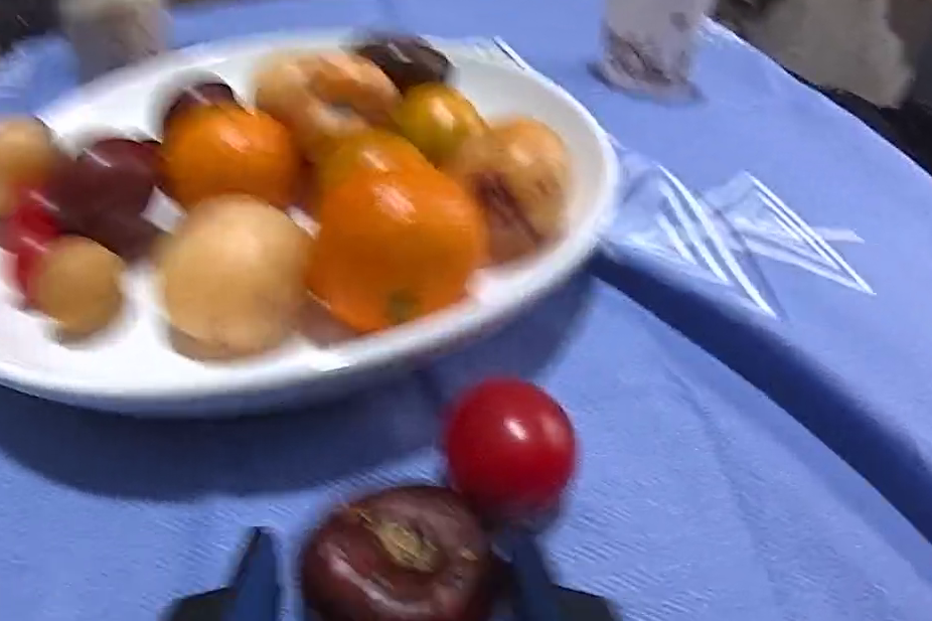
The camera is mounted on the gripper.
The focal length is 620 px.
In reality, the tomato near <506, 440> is 2.8 centimetres wide.
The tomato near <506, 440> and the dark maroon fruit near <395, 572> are 3.6 centimetres apart.
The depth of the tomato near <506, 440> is 12.6 centimetres.
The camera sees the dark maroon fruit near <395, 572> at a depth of 11.1 centimetres.
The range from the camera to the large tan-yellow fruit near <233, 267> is 15.1 centimetres.
